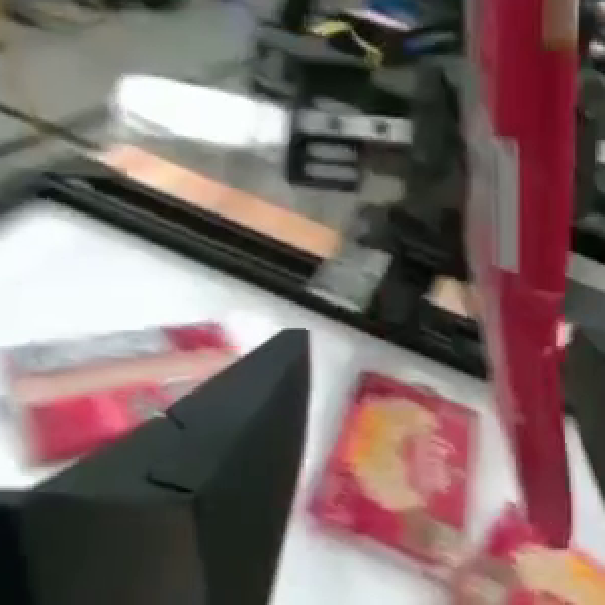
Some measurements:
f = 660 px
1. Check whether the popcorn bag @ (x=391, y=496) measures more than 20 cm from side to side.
Nope.
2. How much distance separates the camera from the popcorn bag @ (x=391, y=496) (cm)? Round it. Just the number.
43
